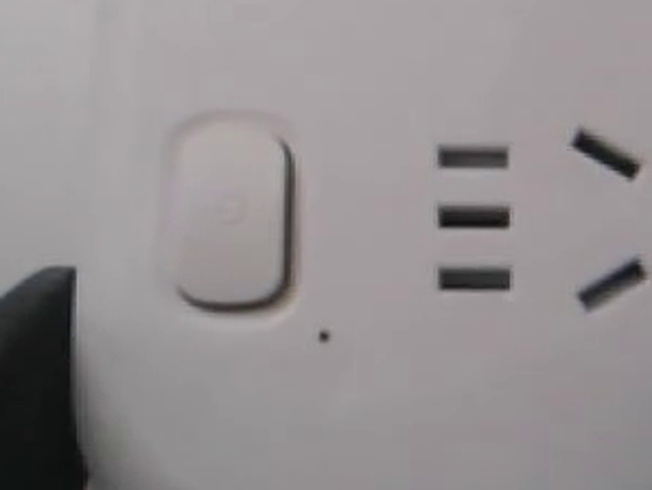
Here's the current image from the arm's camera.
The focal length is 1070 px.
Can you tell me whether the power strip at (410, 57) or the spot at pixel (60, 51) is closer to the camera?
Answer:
the power strip at (410, 57)
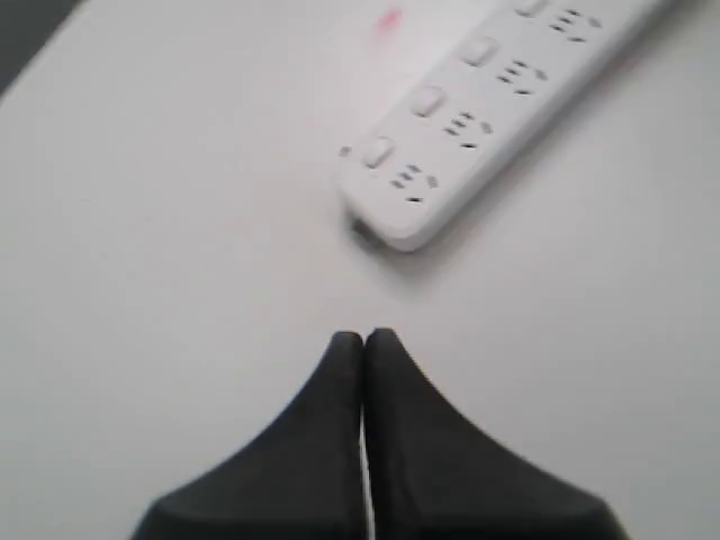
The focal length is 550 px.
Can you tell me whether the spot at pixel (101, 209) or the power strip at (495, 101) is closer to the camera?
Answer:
the power strip at (495, 101)
